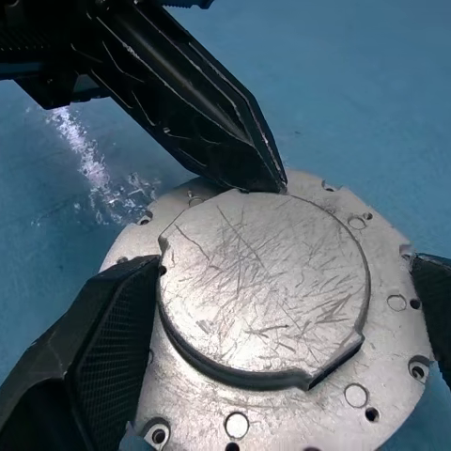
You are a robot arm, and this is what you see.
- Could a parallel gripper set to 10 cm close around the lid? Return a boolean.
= True
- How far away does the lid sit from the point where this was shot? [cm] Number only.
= 9.7
